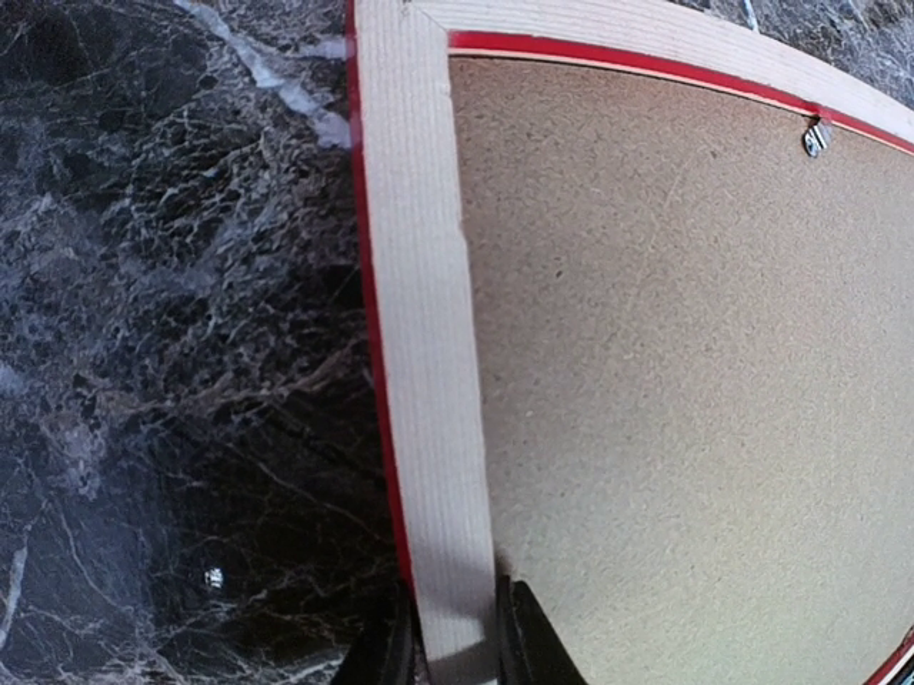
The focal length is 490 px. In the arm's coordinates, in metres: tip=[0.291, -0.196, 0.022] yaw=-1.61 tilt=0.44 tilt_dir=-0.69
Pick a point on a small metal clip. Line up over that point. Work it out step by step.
Small metal clip: at (817, 136)
Going straight down, the gripper lands at: (456, 603)
Gap right in the picture ≈ 0.120 m
Gap up in the picture ≈ 0.115 m
Picture right, in the arm's axes = (cos(yaw), sin(yaw)) = (cos(-1.61), sin(-1.61)) = (-0.039, -0.999)
Picture up, in the arm's axes = (-sin(yaw), cos(yaw)) = (0.999, -0.039)
Move = gap right · picture right + gap up · picture up = 0.120 · (-0.039, -0.999) + 0.115 · (0.999, -0.039) = (0.110, -0.124) m
New position = tip + move = (0.291, -0.196) + (0.110, -0.124) = (0.401, -0.320) m
Distance to move = √(0.110² + (-0.124)²) = 0.166 m
Lined up before the move (within 0.02 m)? 0.166 ≥ 0.02, so no
